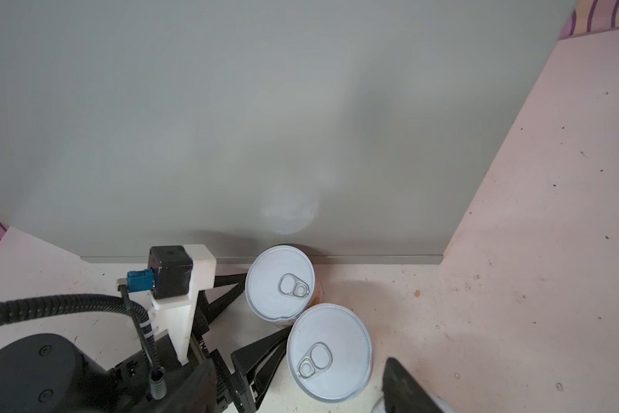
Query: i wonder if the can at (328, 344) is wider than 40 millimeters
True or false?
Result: true
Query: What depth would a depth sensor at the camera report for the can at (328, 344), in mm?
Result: The camera is 229 millimeters from the can at (328, 344).
